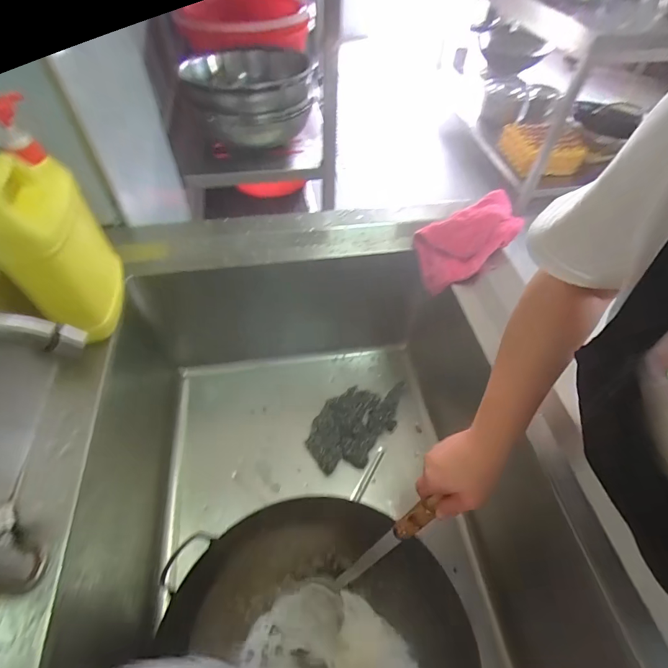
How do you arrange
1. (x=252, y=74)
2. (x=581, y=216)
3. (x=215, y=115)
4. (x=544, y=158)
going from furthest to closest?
(x=544, y=158) → (x=252, y=74) → (x=215, y=115) → (x=581, y=216)

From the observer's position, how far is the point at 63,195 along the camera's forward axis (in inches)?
17.29

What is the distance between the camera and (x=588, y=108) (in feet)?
6.542

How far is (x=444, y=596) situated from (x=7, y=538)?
505 mm

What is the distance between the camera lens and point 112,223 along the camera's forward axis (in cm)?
62.1

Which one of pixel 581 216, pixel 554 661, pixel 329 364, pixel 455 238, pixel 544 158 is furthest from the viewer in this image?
pixel 544 158

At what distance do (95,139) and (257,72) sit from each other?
48.6 centimetres

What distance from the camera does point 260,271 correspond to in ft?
2.051

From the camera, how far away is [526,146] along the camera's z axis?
184.5 cm

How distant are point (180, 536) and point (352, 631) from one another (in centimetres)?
29.5

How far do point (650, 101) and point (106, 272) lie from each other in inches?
109.39

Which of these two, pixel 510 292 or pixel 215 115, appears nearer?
pixel 510 292

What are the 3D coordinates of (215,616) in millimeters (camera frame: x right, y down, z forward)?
(-161, 384, 521)

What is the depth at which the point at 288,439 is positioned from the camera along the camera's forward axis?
734 mm

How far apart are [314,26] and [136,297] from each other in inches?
49.13

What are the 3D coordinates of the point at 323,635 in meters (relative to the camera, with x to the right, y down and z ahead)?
(-0.015, 0.420, 0.534)

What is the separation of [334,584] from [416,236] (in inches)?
21.11

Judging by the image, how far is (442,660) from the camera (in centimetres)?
48.8

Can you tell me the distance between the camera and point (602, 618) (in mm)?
452

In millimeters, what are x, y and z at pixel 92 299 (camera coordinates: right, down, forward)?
(-298, -42, 473)

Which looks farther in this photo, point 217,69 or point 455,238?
point 217,69

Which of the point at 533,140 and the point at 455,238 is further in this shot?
the point at 533,140

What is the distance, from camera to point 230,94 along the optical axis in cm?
91.7
